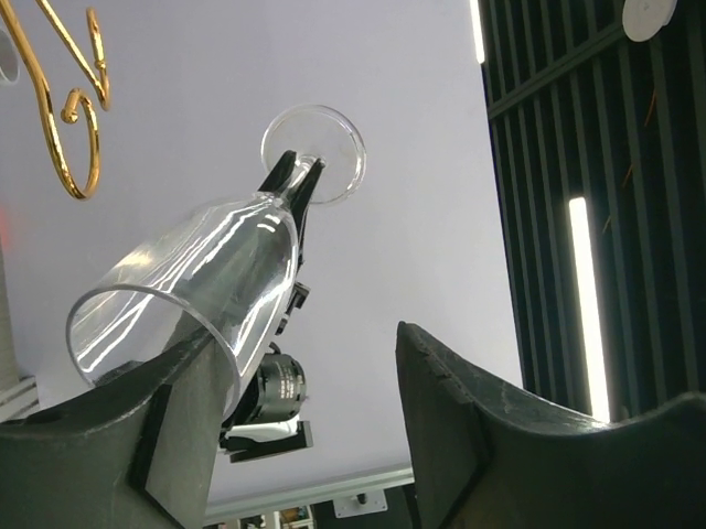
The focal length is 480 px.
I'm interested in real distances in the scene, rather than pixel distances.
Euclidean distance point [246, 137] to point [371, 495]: 79.5 centimetres
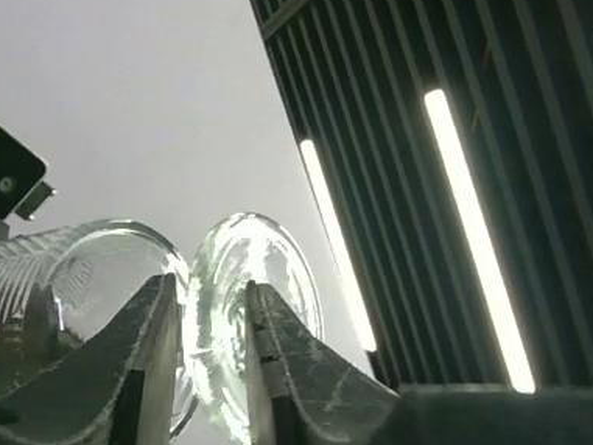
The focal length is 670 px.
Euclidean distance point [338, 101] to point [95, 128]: 206.7 centimetres
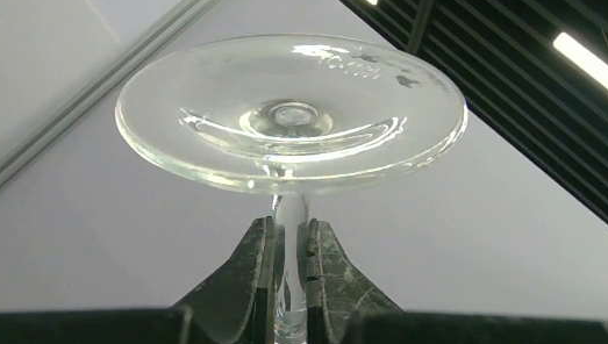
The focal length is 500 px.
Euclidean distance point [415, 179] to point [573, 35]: 162.7 centimetres
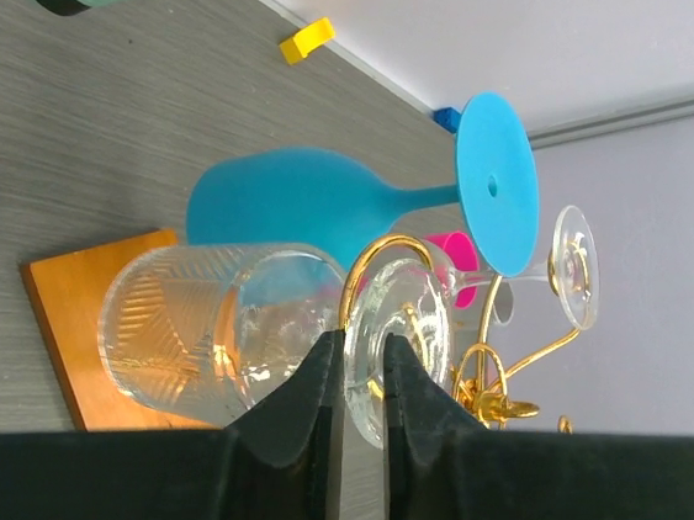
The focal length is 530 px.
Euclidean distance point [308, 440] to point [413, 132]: 79.8 centimetres
